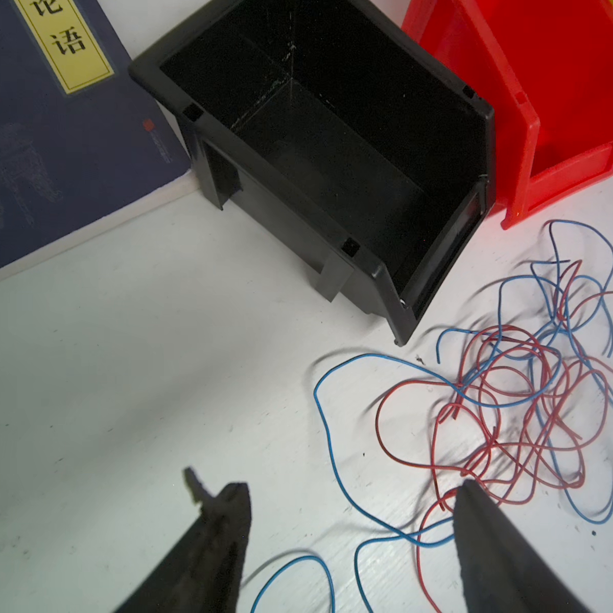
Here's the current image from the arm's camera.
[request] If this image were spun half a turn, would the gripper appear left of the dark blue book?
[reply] yes
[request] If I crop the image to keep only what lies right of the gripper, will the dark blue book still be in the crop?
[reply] no
